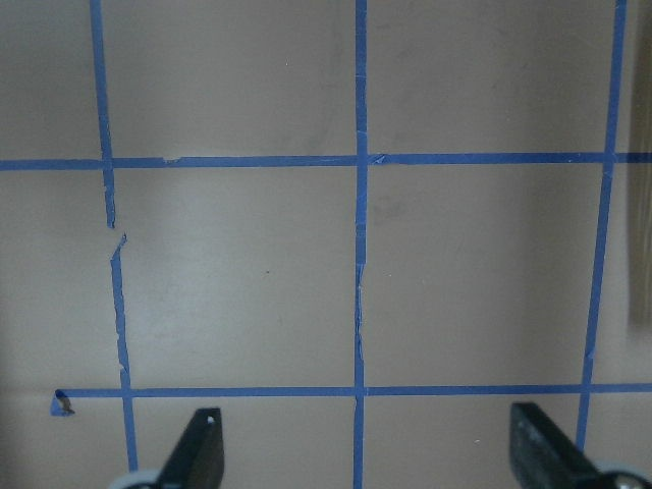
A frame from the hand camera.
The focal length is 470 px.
Input: How far away does the point at column 115, row 344 sit from the point where this was shot (cm)? A rough figure will do.
Output: The photo places the point at column 115, row 344 at a depth of 49 cm.
Input: The point at column 324, row 474 is how far from the camera (cm)? A rough figure will do.
Output: By my estimate, the point at column 324, row 474 is 51 cm from the camera.
Input: Determine whether the point at column 21, row 332 is located at a distance greater than 110 cm from the camera.
Output: nope
Input: What is the depth value of the point at column 141, row 256 (cm)? A rough figure will do.
Output: The camera depth at the point at column 141, row 256 is 47 cm.
